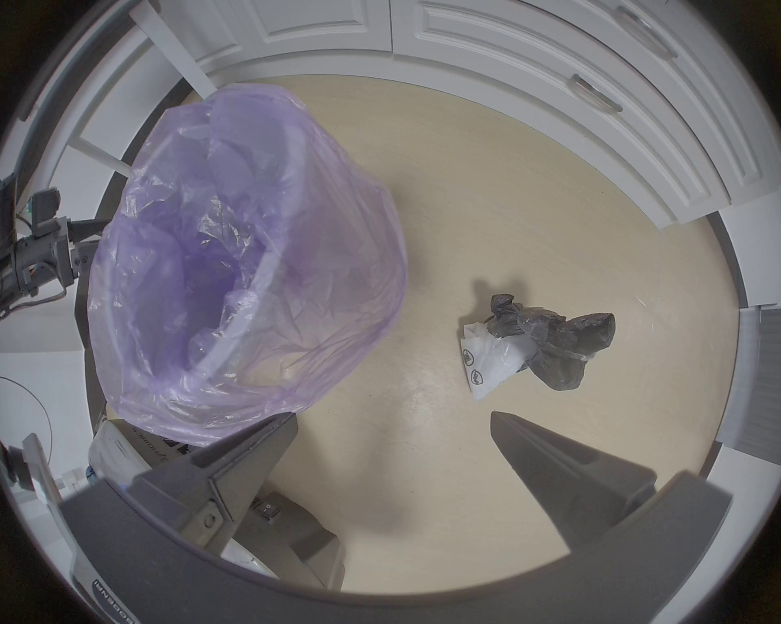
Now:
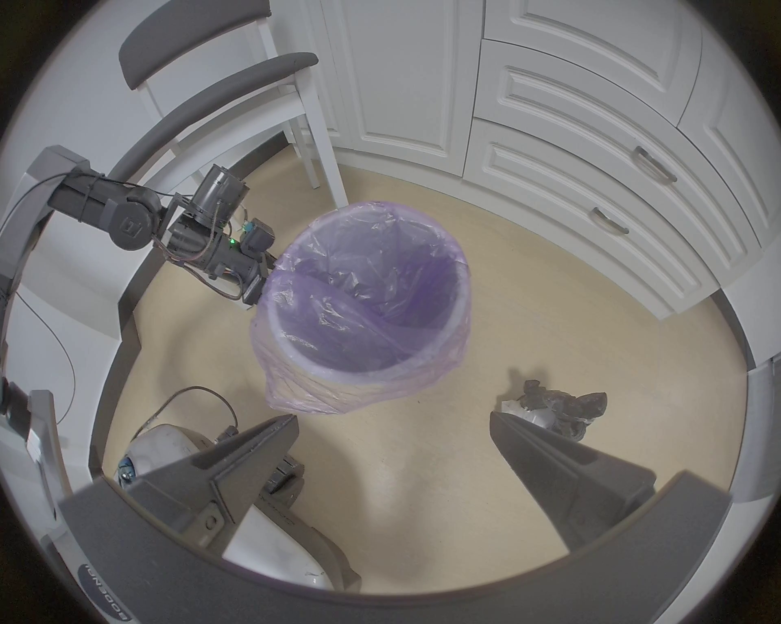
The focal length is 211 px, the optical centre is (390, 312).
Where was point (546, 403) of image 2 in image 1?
[522, 327]
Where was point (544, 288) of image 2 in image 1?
[516, 176]
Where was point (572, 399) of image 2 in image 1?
[562, 322]
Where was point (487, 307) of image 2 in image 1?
[438, 202]
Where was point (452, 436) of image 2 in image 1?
[405, 373]
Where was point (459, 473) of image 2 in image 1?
[420, 416]
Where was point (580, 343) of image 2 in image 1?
[567, 245]
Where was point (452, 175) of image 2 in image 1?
[380, 52]
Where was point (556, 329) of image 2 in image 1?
[535, 227]
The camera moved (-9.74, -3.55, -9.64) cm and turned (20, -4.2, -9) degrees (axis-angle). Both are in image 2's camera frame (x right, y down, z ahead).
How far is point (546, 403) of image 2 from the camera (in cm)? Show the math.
Same point in image 1: (522, 327)
Lens distortion: too large to triangulate
Estimated depth ≈ 27.9 cm
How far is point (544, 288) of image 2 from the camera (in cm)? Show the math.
Same point in image 1: (516, 176)
Lens distortion: too large to triangulate
Estimated depth ≈ 46.2 cm
